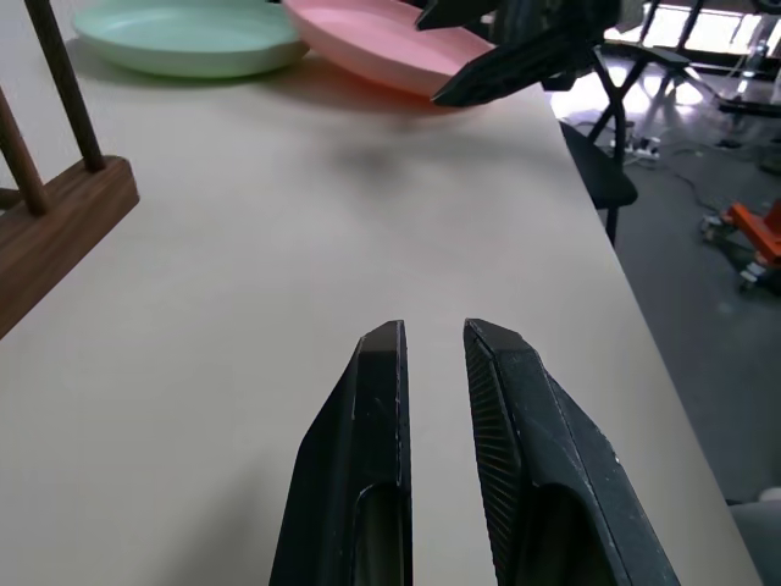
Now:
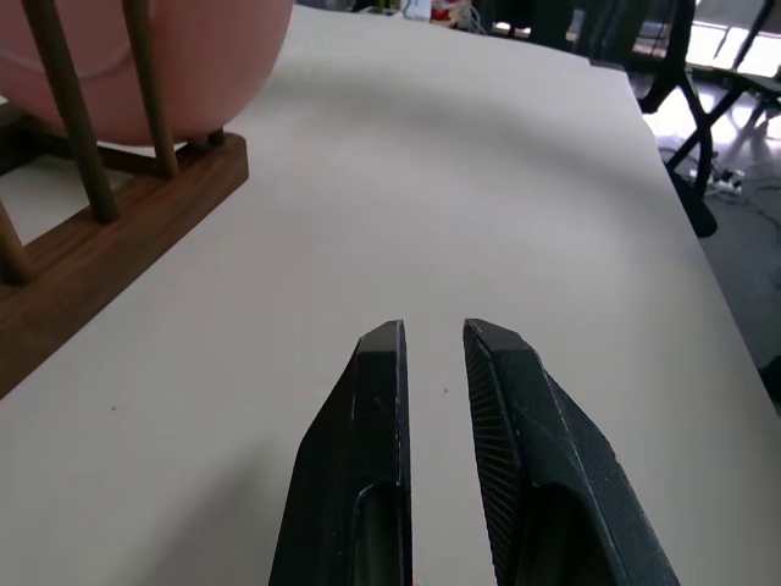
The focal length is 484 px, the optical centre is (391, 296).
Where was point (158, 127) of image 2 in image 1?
[15, 157]
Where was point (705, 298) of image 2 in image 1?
[612, 273]
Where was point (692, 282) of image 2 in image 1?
[599, 259]
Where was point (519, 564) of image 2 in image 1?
on the gripper
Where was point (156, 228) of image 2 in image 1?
[29, 270]
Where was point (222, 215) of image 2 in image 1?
[110, 245]
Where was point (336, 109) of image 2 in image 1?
[235, 117]
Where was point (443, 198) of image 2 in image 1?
[349, 201]
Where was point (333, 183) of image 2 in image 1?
[232, 198]
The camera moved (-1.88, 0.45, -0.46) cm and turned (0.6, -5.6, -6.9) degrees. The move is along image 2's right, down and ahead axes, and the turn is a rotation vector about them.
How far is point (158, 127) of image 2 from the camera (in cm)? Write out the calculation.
In image 1: (15, 157)
Lens distortion: too large to triangulate
Depth by eye ≈ 18.5 cm
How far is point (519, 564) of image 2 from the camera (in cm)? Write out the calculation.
In image 1: it moves with the camera, so can't triangulate
Depth by eye ≈ 6.4 cm
